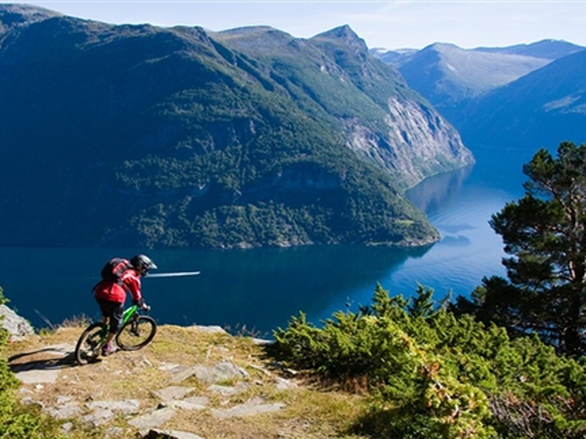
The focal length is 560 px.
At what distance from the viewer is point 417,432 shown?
261 inches

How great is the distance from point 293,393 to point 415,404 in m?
3.40

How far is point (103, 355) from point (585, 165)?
1978 cm

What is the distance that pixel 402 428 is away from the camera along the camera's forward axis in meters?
7.12

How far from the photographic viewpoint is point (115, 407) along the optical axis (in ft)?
27.6

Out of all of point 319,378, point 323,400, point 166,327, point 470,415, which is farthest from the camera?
point 166,327

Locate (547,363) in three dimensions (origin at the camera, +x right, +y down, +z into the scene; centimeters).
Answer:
(382, 219, 897)

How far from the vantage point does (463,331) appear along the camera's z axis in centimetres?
1127

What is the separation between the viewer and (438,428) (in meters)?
5.68

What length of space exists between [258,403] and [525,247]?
18.7 metres

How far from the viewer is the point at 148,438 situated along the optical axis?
7.26m

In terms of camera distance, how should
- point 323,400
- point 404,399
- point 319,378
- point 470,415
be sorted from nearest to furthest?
point 470,415
point 404,399
point 323,400
point 319,378

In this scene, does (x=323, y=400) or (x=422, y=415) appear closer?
(x=422, y=415)

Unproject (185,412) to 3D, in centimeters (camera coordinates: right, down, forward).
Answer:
(-163, 291, 829)

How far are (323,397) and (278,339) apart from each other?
3556 mm

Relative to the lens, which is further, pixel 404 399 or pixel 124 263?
pixel 124 263

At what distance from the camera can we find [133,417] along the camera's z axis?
800cm

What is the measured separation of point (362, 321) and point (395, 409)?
445cm

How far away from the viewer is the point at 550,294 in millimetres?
23638

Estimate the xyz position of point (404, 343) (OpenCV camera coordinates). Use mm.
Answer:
(1315, 1481, 6865)

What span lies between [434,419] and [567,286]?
64.9ft

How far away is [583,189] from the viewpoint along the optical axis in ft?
76.7

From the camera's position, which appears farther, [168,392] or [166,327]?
[166,327]
